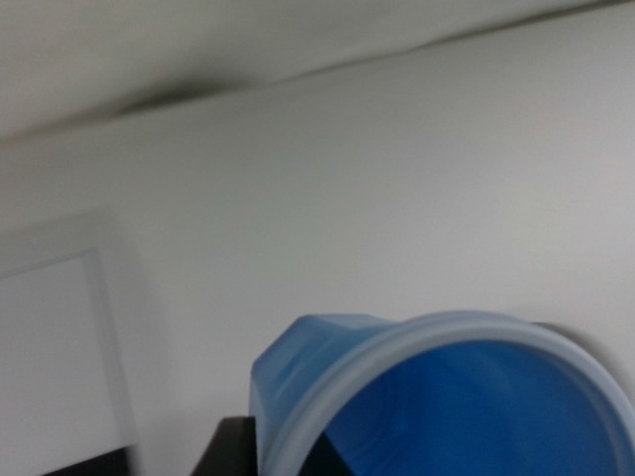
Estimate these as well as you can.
I'd like the distance from the camera to the spot at pixel x=617, y=53. Measure in m. Roughly is fine. Answer in JSON.
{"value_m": 0.30}
The spot at pixel x=462, y=102 is how far from the camera, in m? Roughly is fine. Answer in JSON.
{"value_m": 0.30}
Give me the direct distance from the spot at pixel x=343, y=419 to the spot at pixel x=91, y=212. Measure in m. Roughly is fine. Answer in JSON.
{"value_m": 0.16}
distance camera the spot at pixel x=343, y=419
Measure in m. Roughly is fine. Answer in JSON.
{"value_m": 0.18}
